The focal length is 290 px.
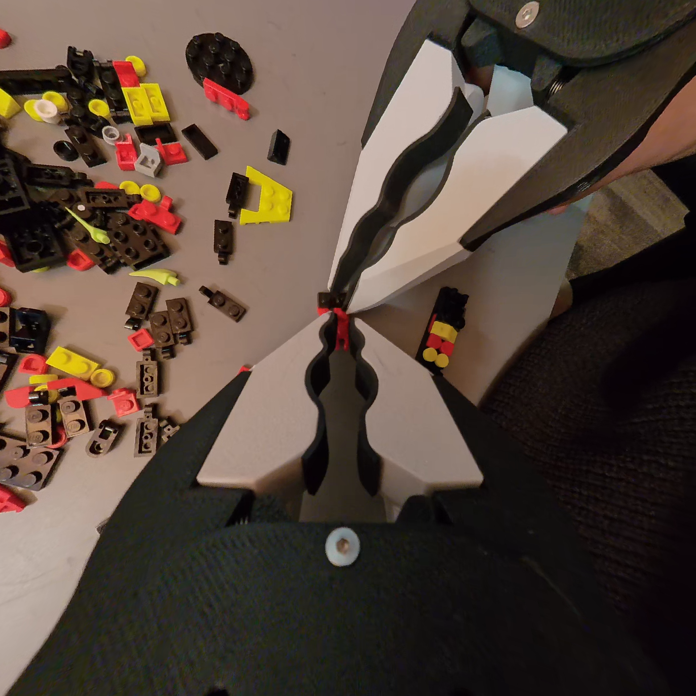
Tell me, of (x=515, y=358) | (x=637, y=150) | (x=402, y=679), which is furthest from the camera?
(x=515, y=358)

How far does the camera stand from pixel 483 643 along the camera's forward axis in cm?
4.0

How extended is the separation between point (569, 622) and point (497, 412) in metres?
0.14

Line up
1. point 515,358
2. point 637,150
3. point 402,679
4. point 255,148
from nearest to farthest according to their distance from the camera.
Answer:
point 402,679 < point 637,150 < point 255,148 < point 515,358

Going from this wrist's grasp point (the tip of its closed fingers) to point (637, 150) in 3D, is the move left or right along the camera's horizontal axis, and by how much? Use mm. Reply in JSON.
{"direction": "right", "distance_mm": 113}

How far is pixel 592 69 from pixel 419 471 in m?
0.12

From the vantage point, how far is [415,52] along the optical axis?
0.11m

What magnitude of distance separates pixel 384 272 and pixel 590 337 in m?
0.15

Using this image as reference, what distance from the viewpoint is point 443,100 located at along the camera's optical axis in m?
0.10

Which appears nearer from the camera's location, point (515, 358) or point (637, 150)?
point (637, 150)

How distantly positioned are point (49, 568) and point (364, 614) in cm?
14.9

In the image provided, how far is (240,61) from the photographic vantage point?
15.6cm

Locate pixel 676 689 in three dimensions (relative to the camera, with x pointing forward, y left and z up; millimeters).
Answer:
(103, -116, -121)

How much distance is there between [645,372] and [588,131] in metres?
0.15

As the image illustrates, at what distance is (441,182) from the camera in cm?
10.9

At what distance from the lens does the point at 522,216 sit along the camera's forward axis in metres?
0.10

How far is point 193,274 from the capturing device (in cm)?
14.2

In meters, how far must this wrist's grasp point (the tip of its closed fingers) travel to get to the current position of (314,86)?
0.14

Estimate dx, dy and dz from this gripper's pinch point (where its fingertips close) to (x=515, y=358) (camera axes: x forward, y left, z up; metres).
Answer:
(0.042, -0.111, -0.021)

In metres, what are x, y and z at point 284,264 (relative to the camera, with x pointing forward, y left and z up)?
(0.155, 0.034, 0.044)

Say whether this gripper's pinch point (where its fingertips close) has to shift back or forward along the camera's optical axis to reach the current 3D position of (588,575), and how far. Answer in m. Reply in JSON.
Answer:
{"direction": "back", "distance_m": 0.102}

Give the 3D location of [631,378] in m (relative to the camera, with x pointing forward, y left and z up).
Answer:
(0.168, -0.163, -0.017)

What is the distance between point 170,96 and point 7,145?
7.2 cm

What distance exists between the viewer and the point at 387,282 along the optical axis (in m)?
0.13

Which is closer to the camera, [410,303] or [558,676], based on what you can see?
[558,676]

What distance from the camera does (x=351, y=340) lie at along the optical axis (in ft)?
0.45

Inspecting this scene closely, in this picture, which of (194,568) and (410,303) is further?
(410,303)
